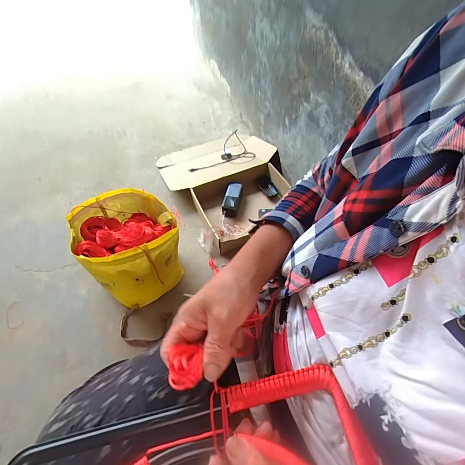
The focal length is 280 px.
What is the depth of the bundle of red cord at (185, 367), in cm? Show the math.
Edge pixels: (184, 343), (184, 390)
True span ≈ 4.5 cm
Apparent span = 390 − 343 = 47 px
Depth = focal length × true span ÷ apparent span = 280 × 4.5 ÷ 47 = 26.8 cm
